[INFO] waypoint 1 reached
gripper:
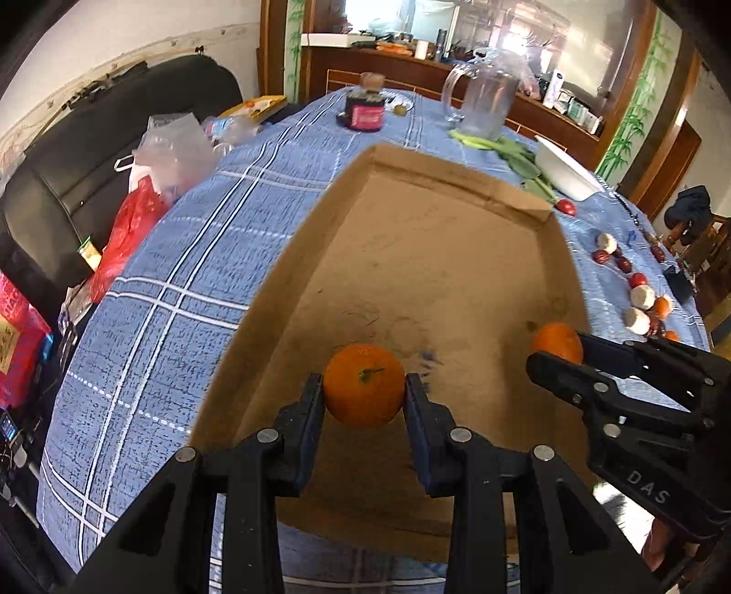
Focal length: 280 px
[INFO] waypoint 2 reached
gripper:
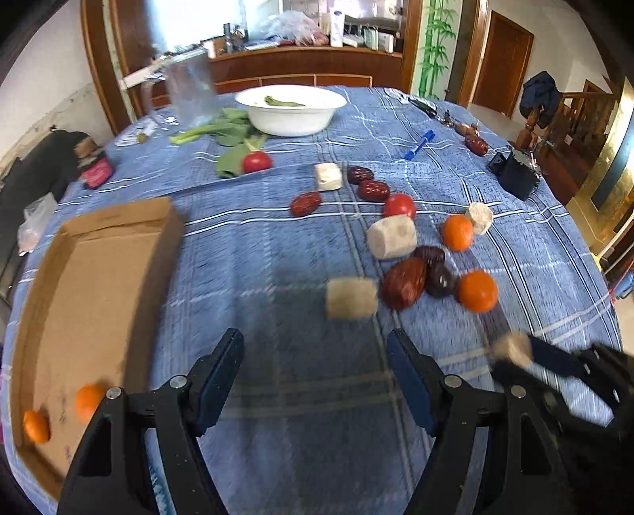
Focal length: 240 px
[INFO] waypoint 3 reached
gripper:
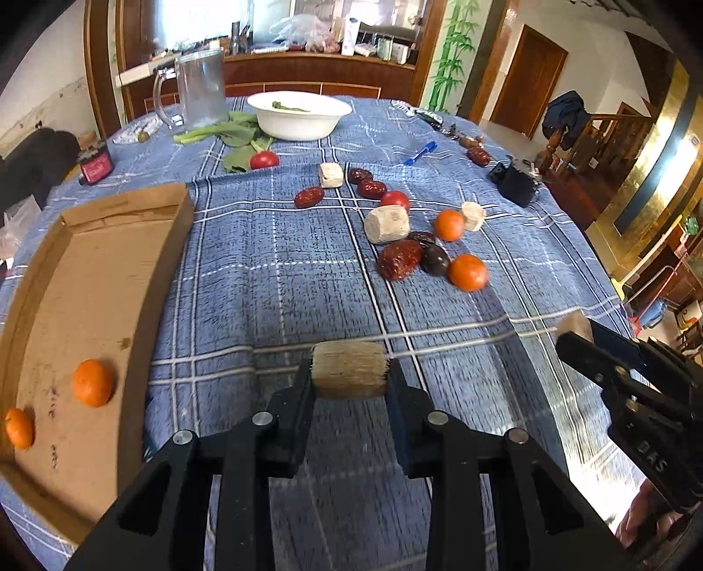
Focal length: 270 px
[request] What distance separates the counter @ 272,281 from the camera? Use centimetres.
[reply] 19.9 centimetres.
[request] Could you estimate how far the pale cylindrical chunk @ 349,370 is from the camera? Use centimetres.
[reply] 10.6 centimetres.
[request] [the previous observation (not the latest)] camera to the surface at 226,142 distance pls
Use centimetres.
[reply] 29.4 centimetres.
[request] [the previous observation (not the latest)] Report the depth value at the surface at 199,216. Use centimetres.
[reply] 21.8 centimetres.
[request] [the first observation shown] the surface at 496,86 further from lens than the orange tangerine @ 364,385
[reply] Yes.
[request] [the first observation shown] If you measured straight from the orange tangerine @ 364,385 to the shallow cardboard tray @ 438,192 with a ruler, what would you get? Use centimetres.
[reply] 23.8 centimetres.
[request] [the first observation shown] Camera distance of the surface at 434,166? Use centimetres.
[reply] 25.1 centimetres.
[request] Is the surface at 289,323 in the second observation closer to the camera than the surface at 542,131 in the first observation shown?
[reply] Yes.
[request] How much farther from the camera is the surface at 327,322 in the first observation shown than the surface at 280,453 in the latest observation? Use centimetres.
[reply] 10.7 centimetres.
